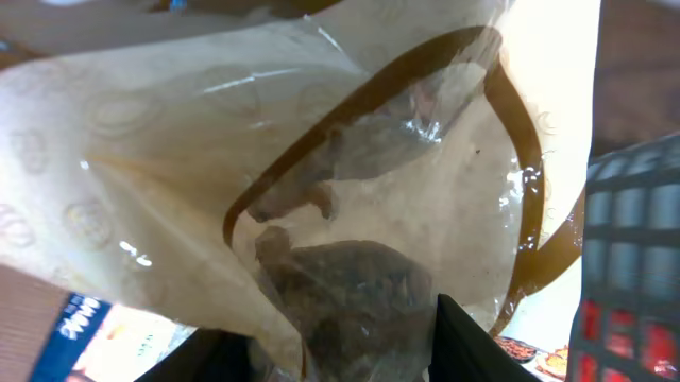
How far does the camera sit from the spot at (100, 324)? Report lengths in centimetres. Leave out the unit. 21.5
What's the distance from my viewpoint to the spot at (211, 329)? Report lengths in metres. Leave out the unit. 0.074
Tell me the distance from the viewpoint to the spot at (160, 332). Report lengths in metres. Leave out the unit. 0.220
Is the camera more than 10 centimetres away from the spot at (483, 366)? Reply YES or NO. NO
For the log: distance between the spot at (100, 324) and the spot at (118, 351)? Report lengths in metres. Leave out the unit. 0.021
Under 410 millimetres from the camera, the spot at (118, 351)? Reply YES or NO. YES
